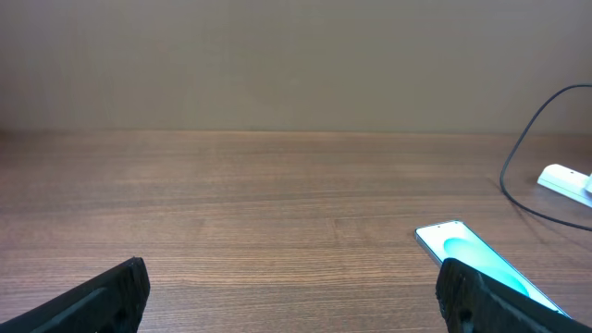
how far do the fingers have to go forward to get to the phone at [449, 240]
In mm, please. 205 millimetres.
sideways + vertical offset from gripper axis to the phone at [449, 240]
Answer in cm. 17.9 centimetres to the right / 15.8 centimetres down.
